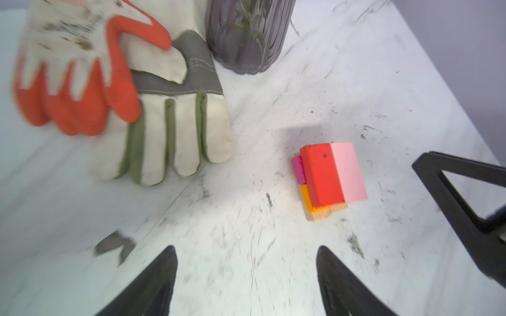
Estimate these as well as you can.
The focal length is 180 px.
Turning the camera which way, left or right, would fail to move the pink bar at [348, 173] toward the centre of the frame? left
To approach the red bar at [322, 175] from its side facing away from the gripper, should you come in from the right or left, in the camera's view? right
